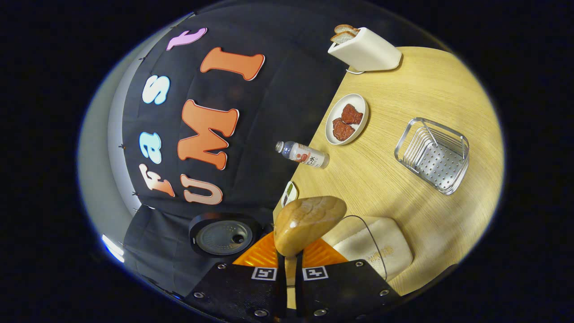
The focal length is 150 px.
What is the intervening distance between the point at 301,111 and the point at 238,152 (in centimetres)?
38.8

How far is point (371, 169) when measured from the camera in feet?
1.022

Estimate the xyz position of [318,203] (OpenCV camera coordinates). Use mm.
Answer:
(19, 27, 84)

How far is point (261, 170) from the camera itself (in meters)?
0.779

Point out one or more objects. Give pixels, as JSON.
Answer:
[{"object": "chopstick holder", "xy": [432, 155]}, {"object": "light wooden table", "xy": [430, 89]}]

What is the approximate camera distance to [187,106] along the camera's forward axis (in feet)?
1.709

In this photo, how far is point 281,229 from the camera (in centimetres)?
8.2

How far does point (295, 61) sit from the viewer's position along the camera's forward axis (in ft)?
1.562

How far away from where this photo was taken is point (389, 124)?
275 millimetres

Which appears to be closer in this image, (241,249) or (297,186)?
(241,249)

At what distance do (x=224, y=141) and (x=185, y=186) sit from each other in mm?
475

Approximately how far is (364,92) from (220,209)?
110.1 cm

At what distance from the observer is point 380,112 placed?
305mm

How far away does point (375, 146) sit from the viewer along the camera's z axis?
0.312m

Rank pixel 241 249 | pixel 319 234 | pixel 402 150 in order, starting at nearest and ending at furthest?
pixel 319 234
pixel 402 150
pixel 241 249

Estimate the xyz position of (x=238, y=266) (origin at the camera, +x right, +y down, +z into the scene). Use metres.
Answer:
(-0.030, 0.071, 0.063)

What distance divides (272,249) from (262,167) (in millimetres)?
688

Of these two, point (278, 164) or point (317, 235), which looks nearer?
point (317, 235)
